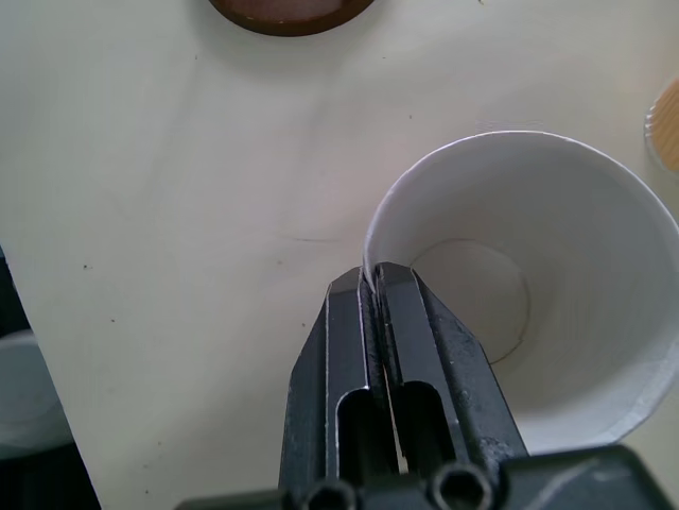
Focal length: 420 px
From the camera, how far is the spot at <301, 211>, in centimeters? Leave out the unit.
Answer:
17.4
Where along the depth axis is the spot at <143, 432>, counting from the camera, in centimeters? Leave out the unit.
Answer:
15.7
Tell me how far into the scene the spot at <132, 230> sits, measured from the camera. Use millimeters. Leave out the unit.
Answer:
172
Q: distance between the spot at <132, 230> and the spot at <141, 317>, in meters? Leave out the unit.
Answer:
0.036
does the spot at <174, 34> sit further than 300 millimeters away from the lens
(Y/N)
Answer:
N.
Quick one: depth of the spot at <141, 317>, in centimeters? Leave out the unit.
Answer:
16.6
